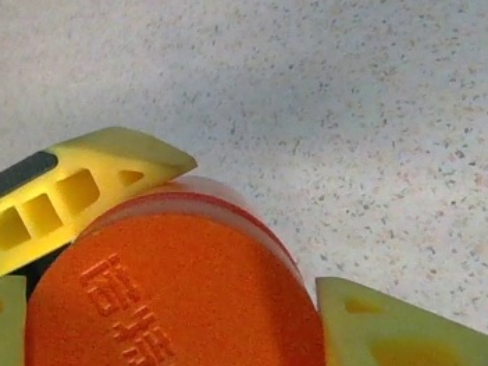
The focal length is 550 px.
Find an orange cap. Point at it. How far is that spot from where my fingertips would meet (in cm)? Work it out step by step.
Where the fingertips would meet: pixel (178, 312), depth ≈ 9.3 cm
Orange cap: pixel (173, 323), depth ≈ 7.6 cm
Forward = object depth - fingertip depth = 7.6 - 9.3 = -1.7 cm
Right of the fingertips ≈ -0.1 cm
Down from the fingertips ≈ -0.5 cm
Straight-line distance = √(forward² + right² + down²) = √((-1.7)² + (-0.1)² + (-0.5)²) = 1.8 cm
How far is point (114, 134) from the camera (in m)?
0.16
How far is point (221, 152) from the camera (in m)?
0.40
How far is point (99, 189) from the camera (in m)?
0.15
